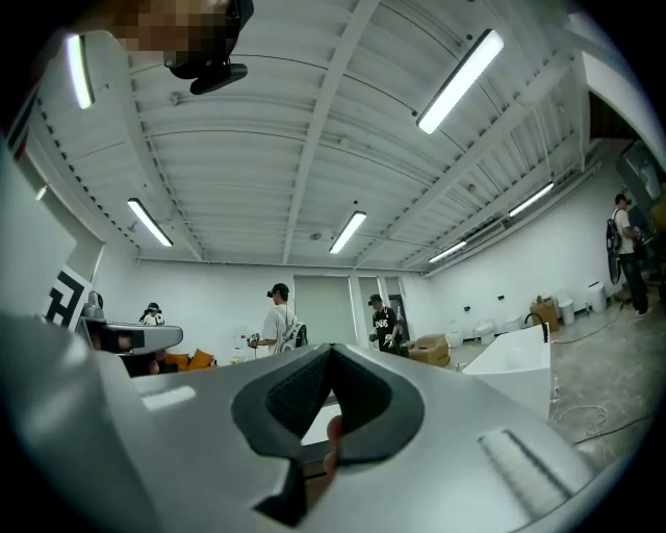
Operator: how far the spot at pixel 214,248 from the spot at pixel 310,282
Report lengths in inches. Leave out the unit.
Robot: 93
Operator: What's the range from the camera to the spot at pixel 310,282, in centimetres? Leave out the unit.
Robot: 391
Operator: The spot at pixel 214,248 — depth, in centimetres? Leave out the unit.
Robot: 289
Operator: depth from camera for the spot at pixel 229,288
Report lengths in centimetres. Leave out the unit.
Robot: 305
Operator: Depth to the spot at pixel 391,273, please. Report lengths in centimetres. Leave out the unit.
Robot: 485
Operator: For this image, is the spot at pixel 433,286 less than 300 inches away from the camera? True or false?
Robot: True.
